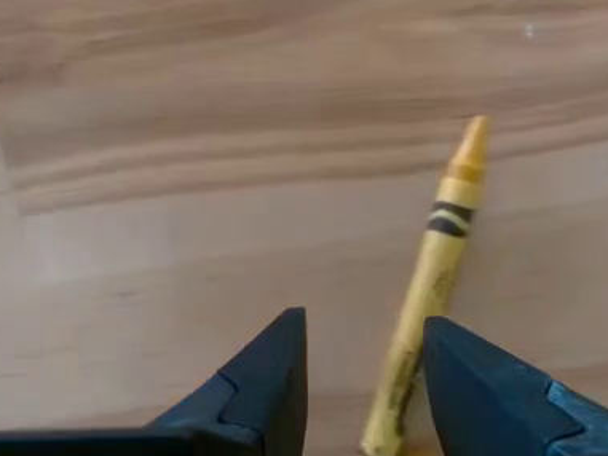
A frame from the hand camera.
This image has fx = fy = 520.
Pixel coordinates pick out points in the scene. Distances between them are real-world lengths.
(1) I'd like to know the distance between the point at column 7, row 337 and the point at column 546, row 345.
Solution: 13.1 centimeters
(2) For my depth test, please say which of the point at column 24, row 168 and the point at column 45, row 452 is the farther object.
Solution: the point at column 24, row 168
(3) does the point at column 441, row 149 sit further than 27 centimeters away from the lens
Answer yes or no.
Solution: no
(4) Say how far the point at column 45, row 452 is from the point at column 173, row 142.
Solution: 9.1 centimeters
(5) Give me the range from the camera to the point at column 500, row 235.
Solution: 11.3 centimeters
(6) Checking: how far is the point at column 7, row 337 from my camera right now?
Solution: 13.1 centimeters
